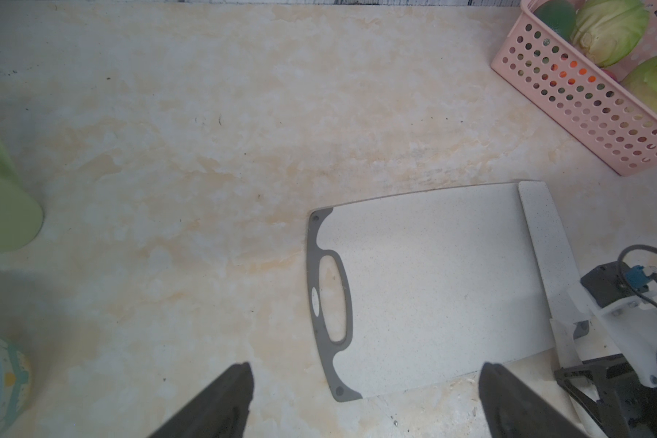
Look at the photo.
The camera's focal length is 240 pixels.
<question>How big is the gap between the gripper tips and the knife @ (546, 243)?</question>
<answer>0.339 metres</answer>
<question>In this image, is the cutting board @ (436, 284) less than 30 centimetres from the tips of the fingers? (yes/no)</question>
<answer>yes</answer>
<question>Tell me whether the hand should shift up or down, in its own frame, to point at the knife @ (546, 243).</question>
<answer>down</answer>
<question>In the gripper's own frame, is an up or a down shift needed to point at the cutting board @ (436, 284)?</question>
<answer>down</answer>
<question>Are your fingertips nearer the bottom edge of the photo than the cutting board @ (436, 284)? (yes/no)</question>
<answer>yes</answer>
